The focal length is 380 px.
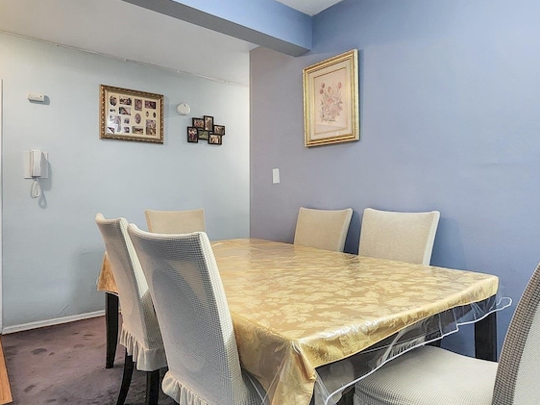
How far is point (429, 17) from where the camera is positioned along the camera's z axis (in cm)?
206

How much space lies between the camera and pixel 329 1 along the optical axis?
2.56 meters

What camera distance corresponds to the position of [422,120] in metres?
2.11

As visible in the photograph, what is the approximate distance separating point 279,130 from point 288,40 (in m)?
0.71

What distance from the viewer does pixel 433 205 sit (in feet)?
6.77

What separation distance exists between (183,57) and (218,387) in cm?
318

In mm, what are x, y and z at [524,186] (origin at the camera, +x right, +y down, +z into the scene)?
(1166, -75, 1701)

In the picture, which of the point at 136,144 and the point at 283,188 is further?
the point at 136,144

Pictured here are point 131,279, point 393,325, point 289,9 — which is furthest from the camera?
point 289,9

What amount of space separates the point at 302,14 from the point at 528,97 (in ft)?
5.48

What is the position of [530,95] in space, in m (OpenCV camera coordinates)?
(1.18, -0.48, 1.68)

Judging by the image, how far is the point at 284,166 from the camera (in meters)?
3.06

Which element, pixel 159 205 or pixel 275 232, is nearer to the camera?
pixel 275 232

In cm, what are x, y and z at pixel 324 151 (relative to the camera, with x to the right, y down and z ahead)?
(39, -37, 272)

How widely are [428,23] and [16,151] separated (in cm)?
312

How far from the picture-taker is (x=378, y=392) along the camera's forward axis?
1.13 metres

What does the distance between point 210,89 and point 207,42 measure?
95 centimetres

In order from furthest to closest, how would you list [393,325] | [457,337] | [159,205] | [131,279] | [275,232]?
[159,205]
[275,232]
[457,337]
[131,279]
[393,325]

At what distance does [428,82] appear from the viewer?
2.08m

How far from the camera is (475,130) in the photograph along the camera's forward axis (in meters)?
1.87

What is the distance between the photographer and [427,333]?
46.9 inches

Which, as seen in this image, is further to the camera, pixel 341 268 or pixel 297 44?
pixel 297 44

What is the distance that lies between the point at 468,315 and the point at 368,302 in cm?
46
